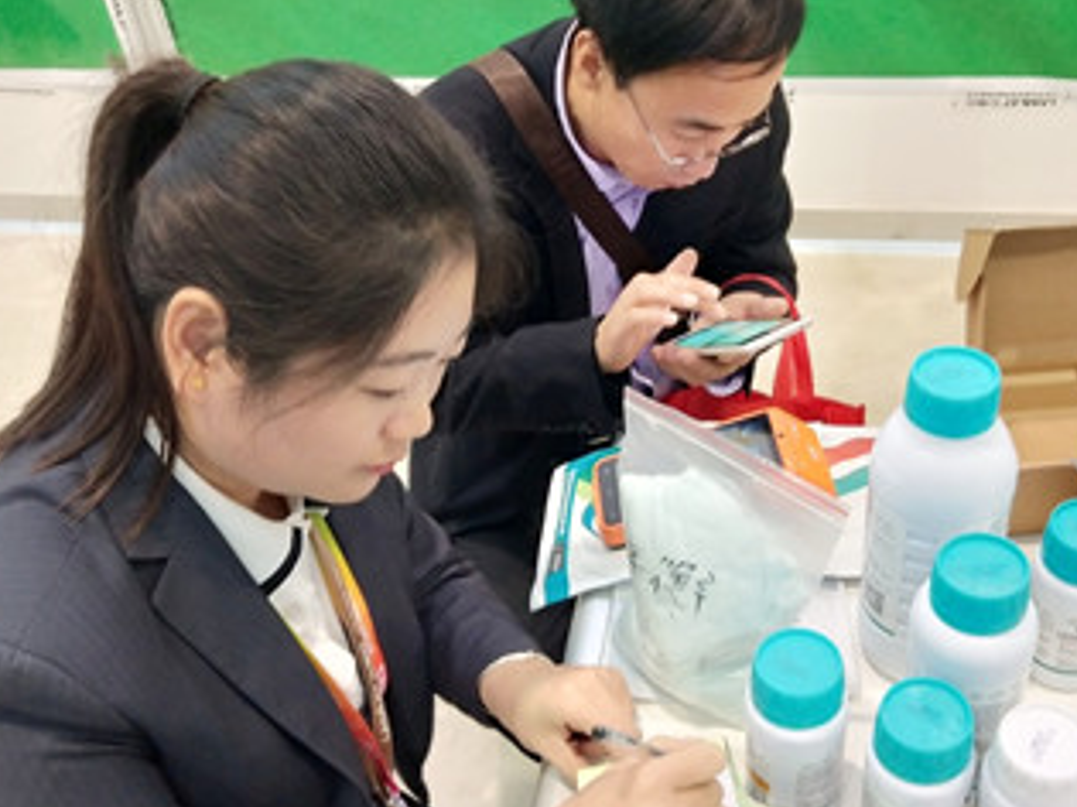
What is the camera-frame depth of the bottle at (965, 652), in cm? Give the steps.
Edge pixels: (1019, 546), (978, 749)
Real span across the view: about 12.8 cm
Span in the image = sqrt((1019 - 978)^2 + (749 - 546)^2) = 207 px
Focal length: about 1420 px
Distance from the camera = focal length * real span / span in the image = 1420 * 12.8 / 207 = 87.8 cm
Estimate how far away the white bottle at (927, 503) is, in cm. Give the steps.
Edge pixels: (929, 347), (904, 672)
Real span across the view: about 21.3 cm
Span in the image = sqrt((929 - 904)^2 + (672 - 347)^2) = 326 px
Distance from the camera = focal length * real span / span in the image = 1420 * 21.3 / 326 = 92.8 cm
